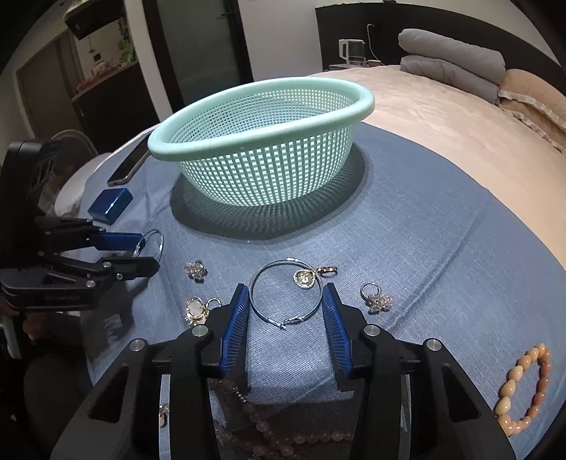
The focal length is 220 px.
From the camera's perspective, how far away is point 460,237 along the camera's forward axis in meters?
0.128

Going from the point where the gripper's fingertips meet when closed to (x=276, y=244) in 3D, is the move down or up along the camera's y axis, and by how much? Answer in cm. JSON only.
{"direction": "up", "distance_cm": 3.0}

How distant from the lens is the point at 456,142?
0.220 meters

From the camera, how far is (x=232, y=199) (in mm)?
165

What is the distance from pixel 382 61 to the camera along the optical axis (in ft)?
3.801

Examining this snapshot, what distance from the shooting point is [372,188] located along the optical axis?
17.5 cm

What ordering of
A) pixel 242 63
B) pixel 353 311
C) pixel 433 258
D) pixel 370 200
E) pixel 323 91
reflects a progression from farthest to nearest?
1. pixel 242 63
2. pixel 323 91
3. pixel 370 200
4. pixel 433 258
5. pixel 353 311

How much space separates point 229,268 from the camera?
143 mm

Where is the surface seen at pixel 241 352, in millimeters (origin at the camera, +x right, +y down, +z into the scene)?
(-22, 64, 106)

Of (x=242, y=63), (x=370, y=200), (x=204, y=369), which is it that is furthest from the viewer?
(x=242, y=63)

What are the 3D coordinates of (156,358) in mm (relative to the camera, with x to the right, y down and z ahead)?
(-46, 45, 60)

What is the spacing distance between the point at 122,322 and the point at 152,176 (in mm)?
209

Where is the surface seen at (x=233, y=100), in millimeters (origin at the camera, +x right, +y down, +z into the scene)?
(-63, -173, 237)

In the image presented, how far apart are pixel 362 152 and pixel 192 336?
227mm

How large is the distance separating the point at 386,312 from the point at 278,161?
10.9 centimetres

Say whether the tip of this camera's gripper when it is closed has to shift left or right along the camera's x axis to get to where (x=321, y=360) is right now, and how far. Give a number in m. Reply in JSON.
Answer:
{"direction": "right", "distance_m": 0.019}

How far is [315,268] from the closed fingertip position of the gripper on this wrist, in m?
0.026

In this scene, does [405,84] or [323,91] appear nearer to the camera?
[323,91]

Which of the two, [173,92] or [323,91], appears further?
[173,92]

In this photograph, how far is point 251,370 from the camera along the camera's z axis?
98 millimetres

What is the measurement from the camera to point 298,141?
0.115m

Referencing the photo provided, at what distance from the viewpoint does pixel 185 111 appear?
20.1 centimetres

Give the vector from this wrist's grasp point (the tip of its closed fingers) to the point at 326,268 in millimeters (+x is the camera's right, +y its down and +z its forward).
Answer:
(26, -16, 3)

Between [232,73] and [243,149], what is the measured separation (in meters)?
1.734

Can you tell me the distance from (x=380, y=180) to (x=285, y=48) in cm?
195.7

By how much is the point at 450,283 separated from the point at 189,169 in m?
0.194

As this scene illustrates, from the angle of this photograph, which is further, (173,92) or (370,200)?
(173,92)
